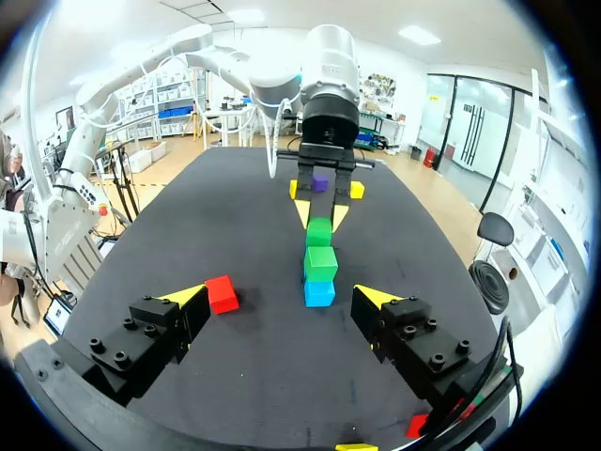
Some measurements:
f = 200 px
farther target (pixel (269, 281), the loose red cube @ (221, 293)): pixel (269, 281)
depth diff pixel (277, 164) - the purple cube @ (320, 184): 4.5 inches
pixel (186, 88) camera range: 124.1 inches
